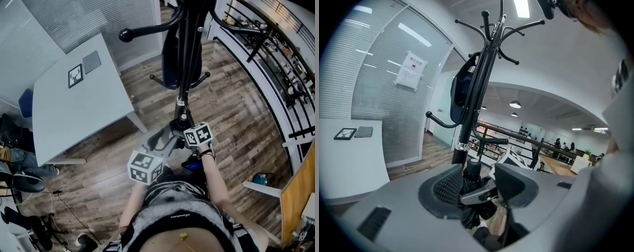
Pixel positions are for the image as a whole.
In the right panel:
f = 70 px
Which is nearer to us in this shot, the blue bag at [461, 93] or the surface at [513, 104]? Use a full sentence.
The nearer to the camera, of the blue bag at [461, 93] and the surface at [513, 104], is the blue bag at [461, 93].

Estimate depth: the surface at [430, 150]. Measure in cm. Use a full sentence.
From the viewpoint of this photo, the surface at [430, 150] is 167.1 cm away.

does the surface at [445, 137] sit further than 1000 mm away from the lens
Yes.

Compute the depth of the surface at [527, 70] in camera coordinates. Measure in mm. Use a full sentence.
The distance between the lens and the surface at [527, 70] is 1349 mm.

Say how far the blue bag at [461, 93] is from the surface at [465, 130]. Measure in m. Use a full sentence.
The blue bag at [461, 93] and the surface at [465, 130] sit about 0.145 m from each other.

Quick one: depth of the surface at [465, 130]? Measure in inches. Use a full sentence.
Seen from the camera, the surface at [465, 130] lies at a depth of 9.1 in.

